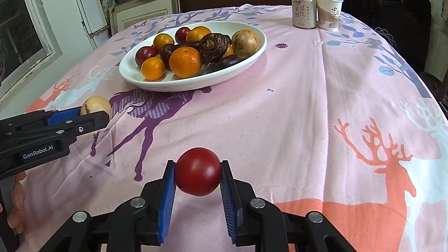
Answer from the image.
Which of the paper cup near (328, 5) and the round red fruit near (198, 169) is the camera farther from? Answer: The paper cup.
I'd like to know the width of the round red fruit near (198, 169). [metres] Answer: 0.027 m.
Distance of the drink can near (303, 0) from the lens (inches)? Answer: 13.5 in.
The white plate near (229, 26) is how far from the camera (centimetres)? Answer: 37.2 cm.
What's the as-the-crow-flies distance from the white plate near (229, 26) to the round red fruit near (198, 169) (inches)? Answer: 13.8 in.
